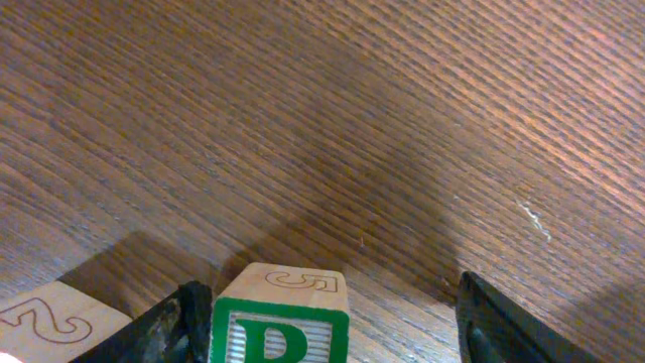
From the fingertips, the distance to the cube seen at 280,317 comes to 0.021 metres.
